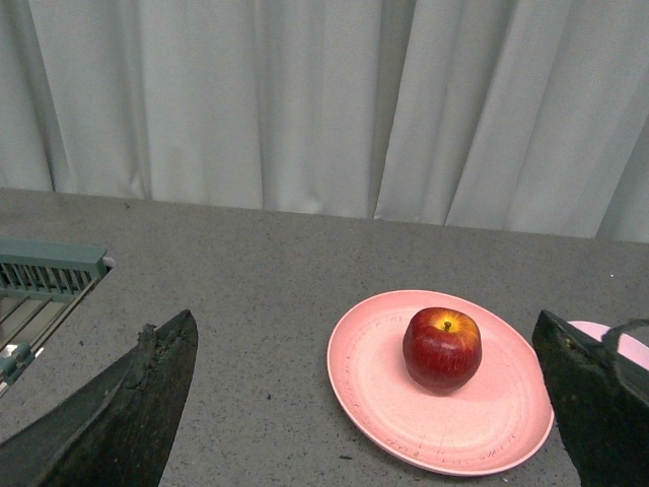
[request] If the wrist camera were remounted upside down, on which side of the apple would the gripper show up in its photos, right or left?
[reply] right
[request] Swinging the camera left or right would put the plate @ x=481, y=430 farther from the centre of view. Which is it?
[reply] left
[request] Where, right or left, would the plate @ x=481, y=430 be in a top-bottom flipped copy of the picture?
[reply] right
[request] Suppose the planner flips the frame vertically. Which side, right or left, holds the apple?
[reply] right
